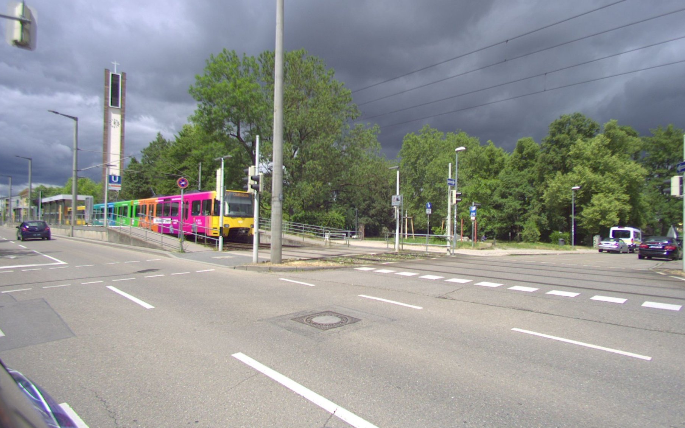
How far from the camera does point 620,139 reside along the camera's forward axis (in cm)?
4790

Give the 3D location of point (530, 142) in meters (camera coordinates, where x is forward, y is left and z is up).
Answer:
(64.91, -32.26, 12.03)

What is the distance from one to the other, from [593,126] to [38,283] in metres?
62.5

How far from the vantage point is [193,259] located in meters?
14.2

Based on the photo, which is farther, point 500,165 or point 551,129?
point 500,165

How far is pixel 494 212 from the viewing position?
3579cm

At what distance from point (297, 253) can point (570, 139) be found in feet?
163

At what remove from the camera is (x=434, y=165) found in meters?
67.4

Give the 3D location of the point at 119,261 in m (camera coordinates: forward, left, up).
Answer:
(14.14, 8.34, -1.72)

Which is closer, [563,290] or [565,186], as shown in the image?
[563,290]

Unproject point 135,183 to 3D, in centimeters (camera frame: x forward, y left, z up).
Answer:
(4839, 2648, 383)

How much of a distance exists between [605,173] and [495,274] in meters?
45.3

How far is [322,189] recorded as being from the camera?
3359cm

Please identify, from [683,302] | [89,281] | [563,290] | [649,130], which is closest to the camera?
[683,302]

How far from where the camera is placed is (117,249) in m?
19.5

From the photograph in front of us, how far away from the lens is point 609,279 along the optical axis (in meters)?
9.57

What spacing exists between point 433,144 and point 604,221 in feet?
114

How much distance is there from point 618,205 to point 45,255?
164 ft

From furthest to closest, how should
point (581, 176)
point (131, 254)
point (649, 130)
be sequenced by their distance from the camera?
point (649, 130), point (581, 176), point (131, 254)

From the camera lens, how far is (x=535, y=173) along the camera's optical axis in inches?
2461

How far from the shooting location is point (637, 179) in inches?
1695

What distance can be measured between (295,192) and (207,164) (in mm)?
13349

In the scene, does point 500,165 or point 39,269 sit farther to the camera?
point 500,165
